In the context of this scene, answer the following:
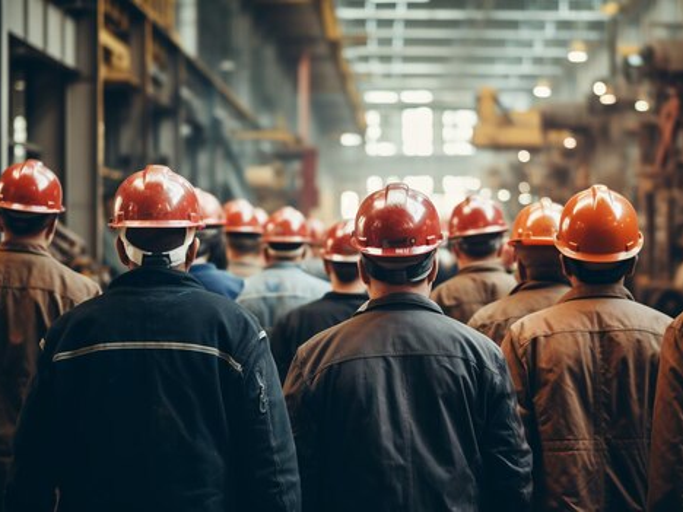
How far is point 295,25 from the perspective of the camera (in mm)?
27352

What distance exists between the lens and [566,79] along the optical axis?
42.7 m

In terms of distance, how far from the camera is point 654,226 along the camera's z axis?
16.3 m

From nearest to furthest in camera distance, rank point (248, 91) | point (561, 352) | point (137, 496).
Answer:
point (137, 496) → point (561, 352) → point (248, 91)

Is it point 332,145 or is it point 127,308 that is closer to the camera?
point 127,308

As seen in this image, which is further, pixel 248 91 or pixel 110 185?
pixel 248 91

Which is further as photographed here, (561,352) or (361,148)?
(361,148)

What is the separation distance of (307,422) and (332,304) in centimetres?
213

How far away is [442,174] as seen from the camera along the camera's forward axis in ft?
159

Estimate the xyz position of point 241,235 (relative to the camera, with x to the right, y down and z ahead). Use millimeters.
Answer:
(-806, -165, 7936)

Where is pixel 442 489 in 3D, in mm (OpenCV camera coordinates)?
(314, 723, 3017)

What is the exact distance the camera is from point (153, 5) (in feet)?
55.8

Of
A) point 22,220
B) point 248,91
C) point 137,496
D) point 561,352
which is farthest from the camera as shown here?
point 248,91

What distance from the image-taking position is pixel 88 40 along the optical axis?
1326cm

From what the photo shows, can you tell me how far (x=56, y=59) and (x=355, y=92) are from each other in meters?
24.0

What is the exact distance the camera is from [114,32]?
1543 cm

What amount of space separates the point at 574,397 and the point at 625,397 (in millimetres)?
197

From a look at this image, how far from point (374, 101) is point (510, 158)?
1447cm

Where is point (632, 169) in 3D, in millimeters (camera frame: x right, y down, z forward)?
(6184, -1830, 20557)

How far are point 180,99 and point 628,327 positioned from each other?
15236 millimetres

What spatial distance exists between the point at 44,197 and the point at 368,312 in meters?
2.30

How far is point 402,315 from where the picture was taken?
3.16 m

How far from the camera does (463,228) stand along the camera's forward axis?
6.13 meters
